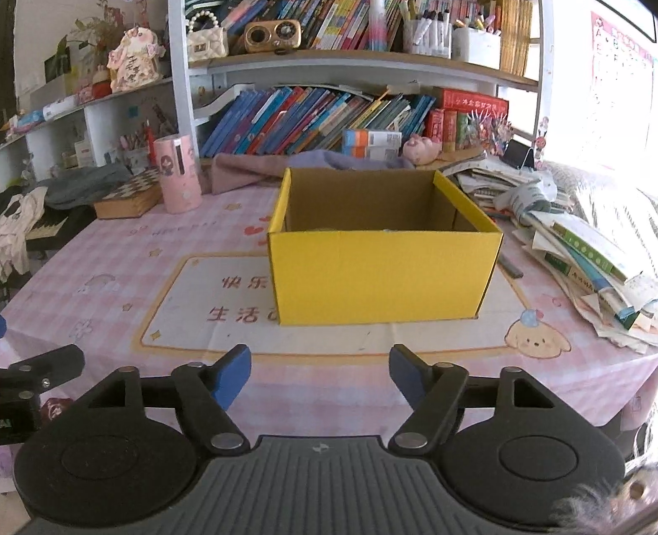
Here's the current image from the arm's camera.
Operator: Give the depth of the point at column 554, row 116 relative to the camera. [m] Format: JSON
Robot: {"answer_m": 0.850}
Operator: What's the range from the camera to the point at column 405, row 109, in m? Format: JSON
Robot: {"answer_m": 0.741}
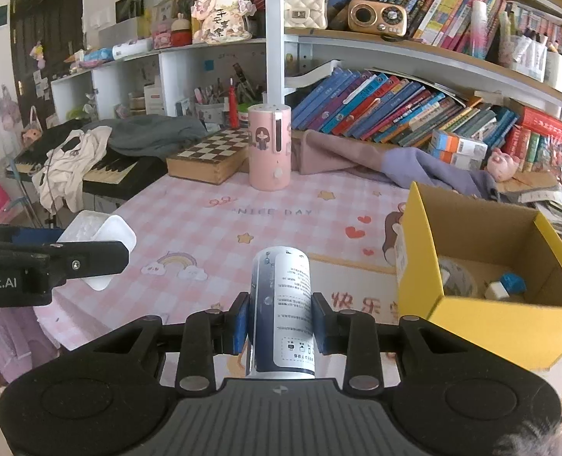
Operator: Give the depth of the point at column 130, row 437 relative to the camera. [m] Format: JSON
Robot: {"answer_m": 0.037}
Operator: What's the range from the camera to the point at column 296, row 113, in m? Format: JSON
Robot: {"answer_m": 0.758}
